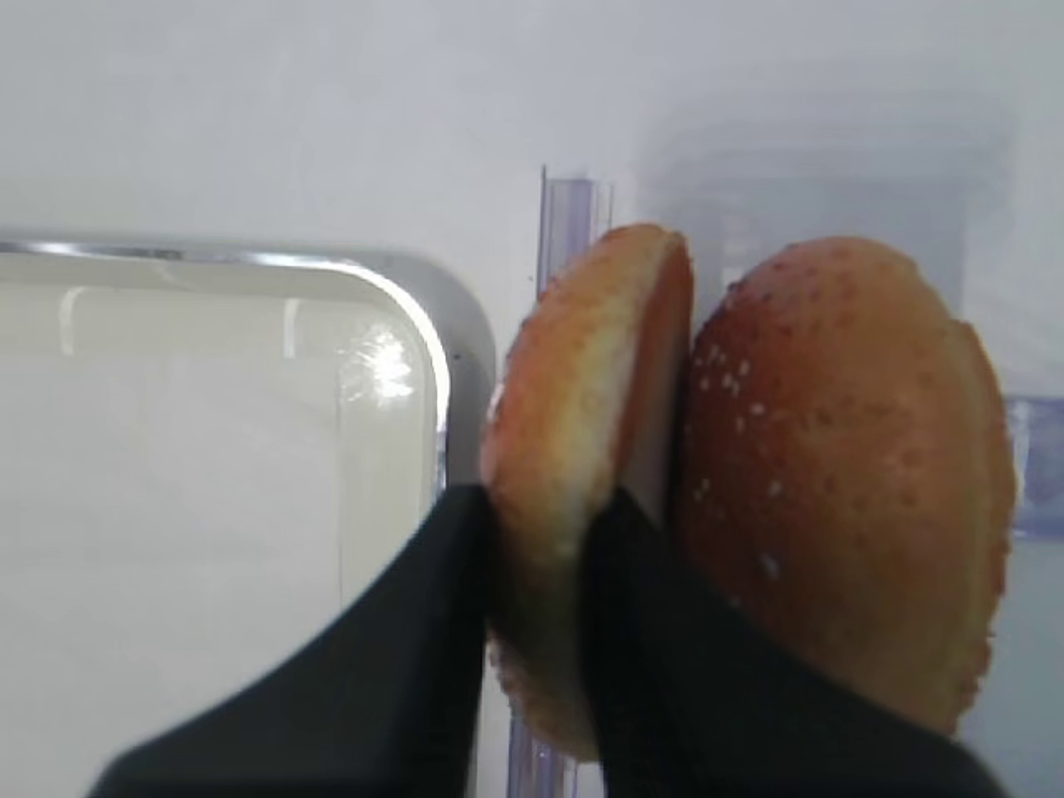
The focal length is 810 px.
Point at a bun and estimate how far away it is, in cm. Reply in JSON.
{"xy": [848, 486], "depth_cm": 10.9}
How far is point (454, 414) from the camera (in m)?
0.207
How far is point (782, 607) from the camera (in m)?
0.116
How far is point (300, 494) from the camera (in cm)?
21.2
